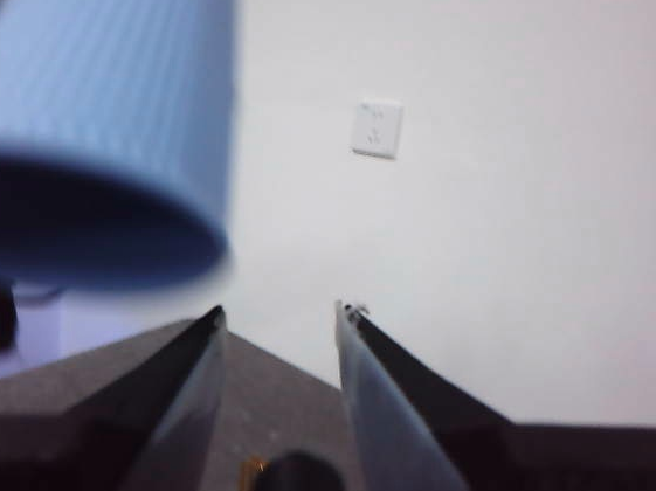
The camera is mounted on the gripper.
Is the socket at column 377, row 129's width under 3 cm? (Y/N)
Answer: N.
